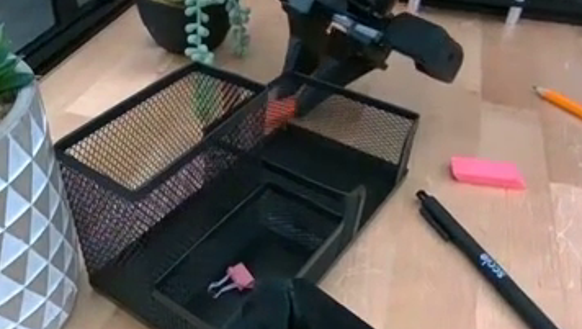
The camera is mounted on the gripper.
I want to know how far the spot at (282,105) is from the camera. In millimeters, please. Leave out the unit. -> 405
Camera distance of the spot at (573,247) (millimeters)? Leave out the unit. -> 348
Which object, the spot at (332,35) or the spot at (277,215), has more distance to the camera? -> spot at (332,35)
